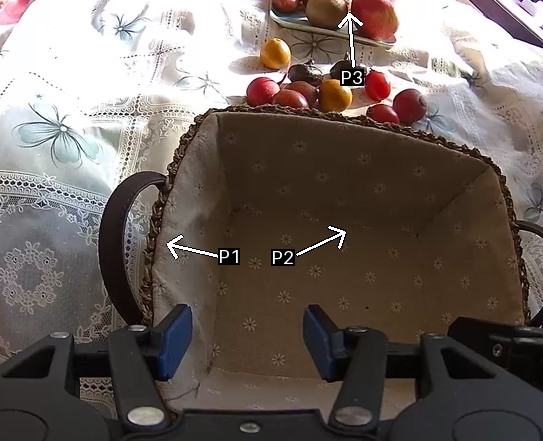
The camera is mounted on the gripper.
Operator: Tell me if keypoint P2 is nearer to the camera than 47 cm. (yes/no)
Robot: Yes
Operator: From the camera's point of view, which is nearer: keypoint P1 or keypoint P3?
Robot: Keypoint P1
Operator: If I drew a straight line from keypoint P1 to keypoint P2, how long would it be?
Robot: 16.5 cm
